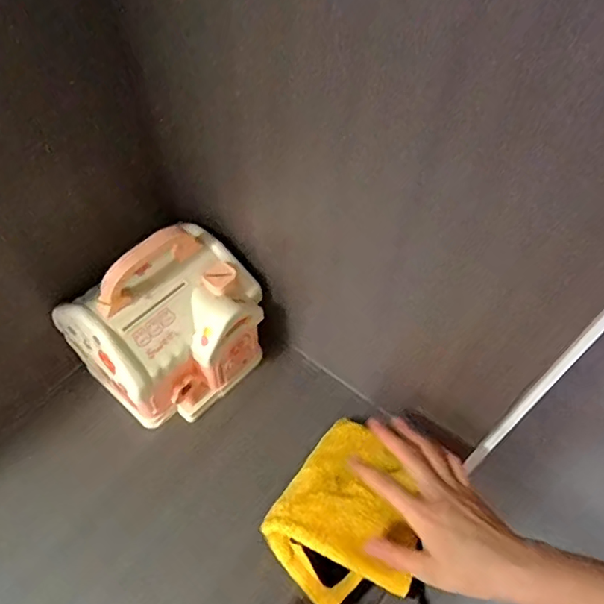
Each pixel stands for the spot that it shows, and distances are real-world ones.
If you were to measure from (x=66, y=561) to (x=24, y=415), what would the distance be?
17.6 centimetres

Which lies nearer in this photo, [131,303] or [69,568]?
[131,303]

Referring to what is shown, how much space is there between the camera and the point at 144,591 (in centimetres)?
61.8

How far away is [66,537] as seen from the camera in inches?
24.16

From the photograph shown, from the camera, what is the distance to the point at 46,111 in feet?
1.774

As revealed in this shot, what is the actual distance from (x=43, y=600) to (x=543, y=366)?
0.575m

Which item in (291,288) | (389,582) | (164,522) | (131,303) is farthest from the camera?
(164,522)

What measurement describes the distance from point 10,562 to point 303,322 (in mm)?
417

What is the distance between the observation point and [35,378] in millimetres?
636

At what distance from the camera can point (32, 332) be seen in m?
0.629

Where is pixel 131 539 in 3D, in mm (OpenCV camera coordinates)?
(-210, 293, 641)

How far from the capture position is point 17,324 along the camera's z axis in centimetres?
61.8

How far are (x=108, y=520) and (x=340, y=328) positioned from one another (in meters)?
0.376

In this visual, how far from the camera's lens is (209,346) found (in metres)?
0.540

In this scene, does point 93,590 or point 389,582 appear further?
point 93,590

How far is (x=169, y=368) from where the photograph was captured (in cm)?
53.4

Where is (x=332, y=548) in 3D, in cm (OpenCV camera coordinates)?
(2.8, 22.7, 47.9)

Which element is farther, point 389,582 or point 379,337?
point 379,337

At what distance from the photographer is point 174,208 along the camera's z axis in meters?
0.600

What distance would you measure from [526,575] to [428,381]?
0.187 m

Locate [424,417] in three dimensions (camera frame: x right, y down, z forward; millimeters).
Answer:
(133, 125, 566)

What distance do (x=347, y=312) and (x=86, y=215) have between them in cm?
32.3

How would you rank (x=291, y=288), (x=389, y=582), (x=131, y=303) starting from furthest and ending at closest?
(x=291, y=288) > (x=131, y=303) > (x=389, y=582)
